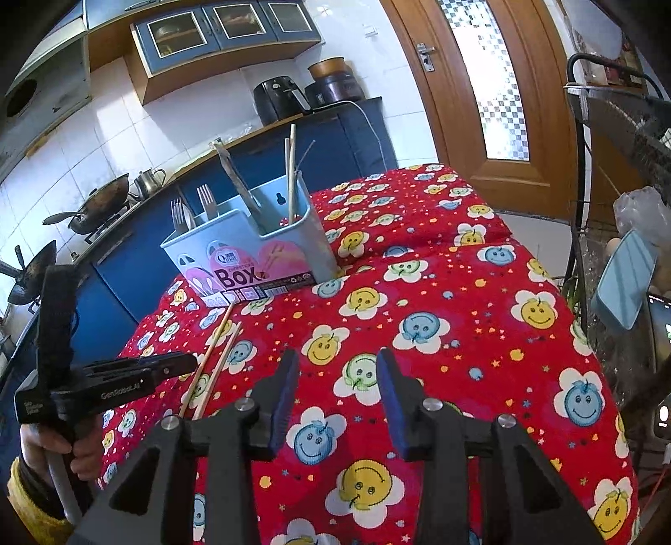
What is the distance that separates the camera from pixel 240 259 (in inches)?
9.96

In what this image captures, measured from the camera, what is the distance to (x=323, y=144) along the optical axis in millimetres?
1053

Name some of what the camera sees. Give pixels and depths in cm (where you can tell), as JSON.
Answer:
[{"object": "box", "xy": [321, 243], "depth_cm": 26.7}, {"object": "wire rack", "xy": [587, 210]}, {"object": "phone", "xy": [661, 319]}]

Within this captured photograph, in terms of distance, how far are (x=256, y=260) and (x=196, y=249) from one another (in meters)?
0.074

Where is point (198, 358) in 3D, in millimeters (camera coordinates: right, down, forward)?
(-148, 72, 241)

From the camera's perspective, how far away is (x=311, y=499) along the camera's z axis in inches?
4.13

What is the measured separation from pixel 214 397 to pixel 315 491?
0.125 metres

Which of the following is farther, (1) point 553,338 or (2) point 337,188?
(2) point 337,188

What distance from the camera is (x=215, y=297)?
0.989ft

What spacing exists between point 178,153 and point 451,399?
57.37 inches

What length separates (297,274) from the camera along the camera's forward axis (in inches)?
10.38

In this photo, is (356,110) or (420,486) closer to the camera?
(420,486)

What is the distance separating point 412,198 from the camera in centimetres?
34.6

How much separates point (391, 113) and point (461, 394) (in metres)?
1.617

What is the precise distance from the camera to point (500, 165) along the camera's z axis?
1.061 m

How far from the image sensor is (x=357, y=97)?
1.169 metres

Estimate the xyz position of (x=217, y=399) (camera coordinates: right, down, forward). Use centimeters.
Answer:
(-10.1, 9.1, 18.7)

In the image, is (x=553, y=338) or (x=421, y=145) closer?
(x=553, y=338)
